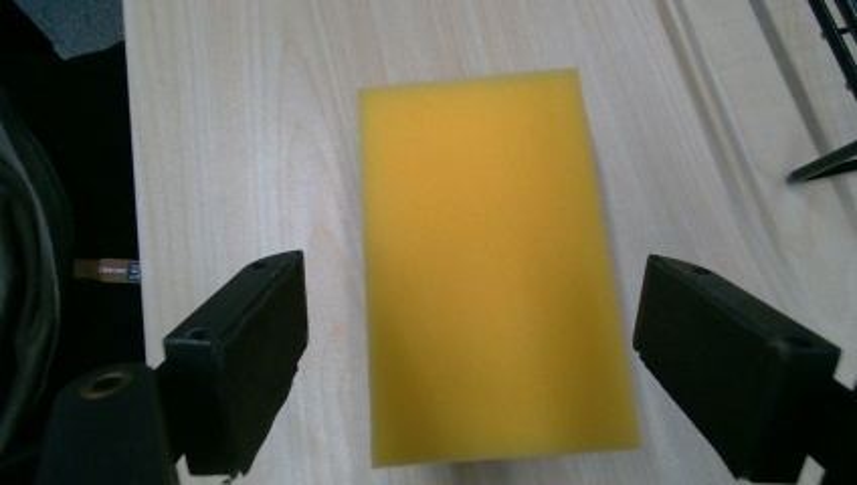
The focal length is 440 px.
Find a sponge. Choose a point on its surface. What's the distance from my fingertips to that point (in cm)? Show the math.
Where the fingertips would meet: pixel (462, 267), depth ≈ 11.2 cm
Sponge: pixel (502, 380), depth ≈ 11.4 cm
Forward = object depth - fingertip depth = 11.4 - 11.2 = 0.2 cm
Right of the fingertips ≈ 1.0 cm
Down from the fingertips ≈ 2.9 cm
Total distance = √(forward² + right² + down²) = √(0.2² + 1.0² + 2.9²) = 3.1 cm
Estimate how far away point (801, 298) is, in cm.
14.6
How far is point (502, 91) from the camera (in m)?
0.13
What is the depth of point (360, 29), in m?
0.18
